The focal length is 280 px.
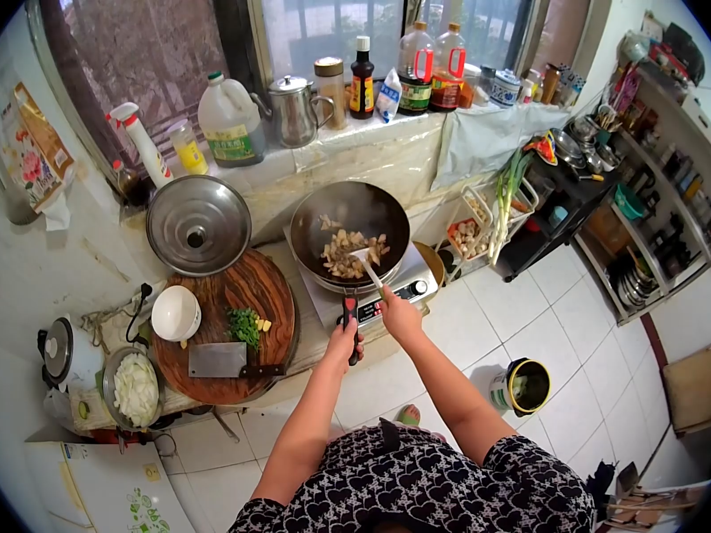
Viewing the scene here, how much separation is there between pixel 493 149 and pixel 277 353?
42.26 inches

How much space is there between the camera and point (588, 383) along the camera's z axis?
1141 mm

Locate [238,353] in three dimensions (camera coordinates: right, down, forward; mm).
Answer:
(-296, 222, 625)

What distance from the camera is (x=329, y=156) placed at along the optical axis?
0.69 m

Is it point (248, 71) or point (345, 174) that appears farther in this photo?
point (345, 174)

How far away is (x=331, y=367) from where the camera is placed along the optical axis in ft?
1.55

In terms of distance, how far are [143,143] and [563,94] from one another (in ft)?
5.17

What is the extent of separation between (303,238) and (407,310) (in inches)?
13.40

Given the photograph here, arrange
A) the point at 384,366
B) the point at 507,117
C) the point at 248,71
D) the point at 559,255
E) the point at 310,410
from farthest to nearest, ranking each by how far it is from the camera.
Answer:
the point at 559,255, the point at 384,366, the point at 507,117, the point at 248,71, the point at 310,410

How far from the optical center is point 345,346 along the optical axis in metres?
0.52

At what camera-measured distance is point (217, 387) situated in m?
0.59

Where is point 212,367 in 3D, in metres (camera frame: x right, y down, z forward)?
(-0.370, 0.263, 0.606)

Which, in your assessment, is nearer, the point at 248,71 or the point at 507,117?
the point at 248,71

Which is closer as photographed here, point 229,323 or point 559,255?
point 229,323

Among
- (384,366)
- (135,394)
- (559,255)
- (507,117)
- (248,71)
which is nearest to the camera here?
(248,71)

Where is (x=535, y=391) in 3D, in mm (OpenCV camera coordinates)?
(929, 646, 1081)

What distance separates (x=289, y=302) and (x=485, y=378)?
3.789ft

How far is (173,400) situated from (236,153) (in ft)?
2.38

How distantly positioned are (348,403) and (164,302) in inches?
38.05

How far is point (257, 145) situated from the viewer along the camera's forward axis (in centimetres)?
56.0

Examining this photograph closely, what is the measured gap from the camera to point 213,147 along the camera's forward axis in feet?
1.80

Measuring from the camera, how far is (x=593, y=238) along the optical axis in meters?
1.45

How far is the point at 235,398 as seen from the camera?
591mm
